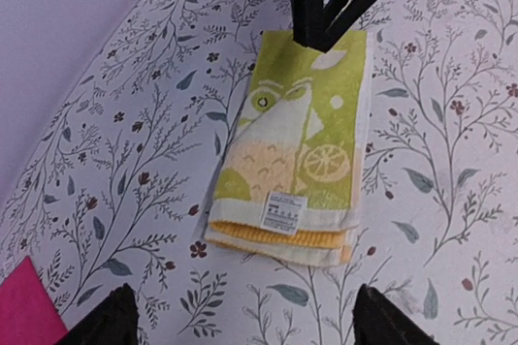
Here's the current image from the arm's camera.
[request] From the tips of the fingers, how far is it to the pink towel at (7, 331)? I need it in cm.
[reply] 39.2
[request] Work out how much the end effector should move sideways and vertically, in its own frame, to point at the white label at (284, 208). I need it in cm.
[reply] 3.1 to the right and 7.4 down
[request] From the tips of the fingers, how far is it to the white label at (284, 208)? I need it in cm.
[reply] 16.7
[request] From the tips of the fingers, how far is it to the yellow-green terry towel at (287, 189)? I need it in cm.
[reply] 18.1
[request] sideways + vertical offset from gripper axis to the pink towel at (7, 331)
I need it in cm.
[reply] 29.0 to the left and 24.7 down
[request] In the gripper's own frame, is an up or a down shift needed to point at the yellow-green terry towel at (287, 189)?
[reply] down
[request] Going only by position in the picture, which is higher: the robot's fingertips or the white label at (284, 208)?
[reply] the white label at (284, 208)
